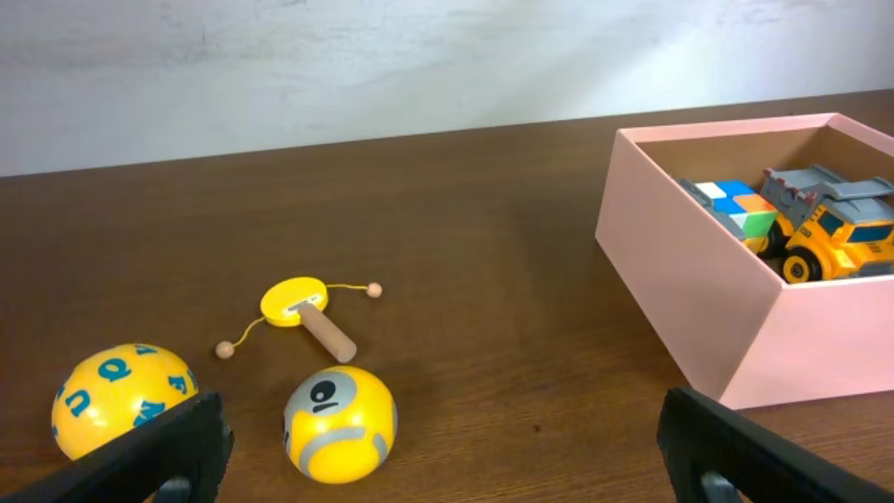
If the toy vehicle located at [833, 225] were shoved to the left across the picture, would it head toward the edge or the middle?
the middle
If the toy vehicle and the yellow ball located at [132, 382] traded places, would the toy vehicle end up to the left or right of the yellow ball?
left
If the gripper is at the image centre, which way, right or left, must it move in the image to reach the yellow ball?
left
If the items were listed from top to bottom as they appear in the image, would the toy vehicle come after the yellow ball?
no
